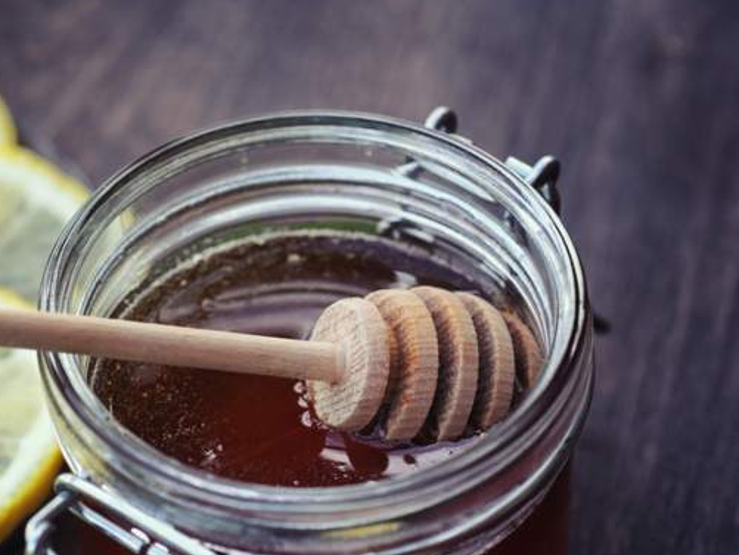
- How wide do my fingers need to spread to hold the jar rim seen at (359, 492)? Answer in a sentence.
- The span of the jar rim seen at (359, 492) from edge to edge is 7.9cm.
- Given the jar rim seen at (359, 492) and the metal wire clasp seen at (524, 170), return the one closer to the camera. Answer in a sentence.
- Weighing the jar rim seen at (359, 492) against the metal wire clasp seen at (524, 170) for camera distance, the nearer is the jar rim.
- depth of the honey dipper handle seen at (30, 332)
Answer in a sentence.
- From where the picture was taken, the honey dipper handle seen at (30, 332) is about 30.3cm away.
